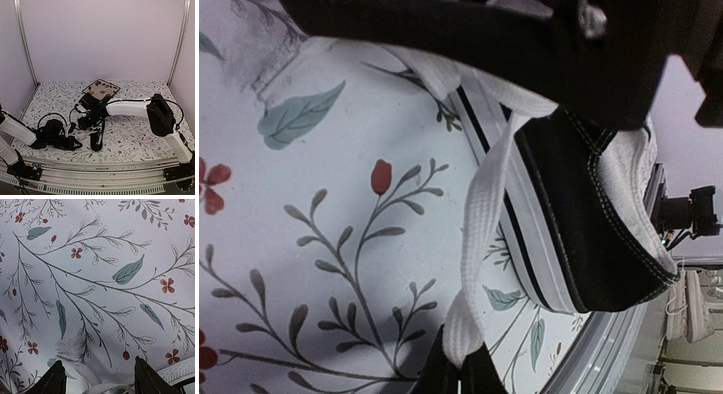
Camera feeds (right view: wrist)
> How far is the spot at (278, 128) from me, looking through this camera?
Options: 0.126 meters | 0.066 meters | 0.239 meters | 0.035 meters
0.066 meters
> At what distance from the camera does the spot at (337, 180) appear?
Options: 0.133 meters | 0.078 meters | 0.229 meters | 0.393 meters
0.078 meters
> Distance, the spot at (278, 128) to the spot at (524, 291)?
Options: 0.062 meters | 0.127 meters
0.127 meters
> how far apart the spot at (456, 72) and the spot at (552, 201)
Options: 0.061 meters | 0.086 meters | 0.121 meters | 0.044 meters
0.061 meters
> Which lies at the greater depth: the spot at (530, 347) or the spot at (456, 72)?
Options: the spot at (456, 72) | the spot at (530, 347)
the spot at (530, 347)
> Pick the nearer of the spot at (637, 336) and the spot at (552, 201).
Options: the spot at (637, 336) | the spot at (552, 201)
the spot at (552, 201)
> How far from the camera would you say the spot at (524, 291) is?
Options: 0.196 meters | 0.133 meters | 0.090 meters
0.133 meters
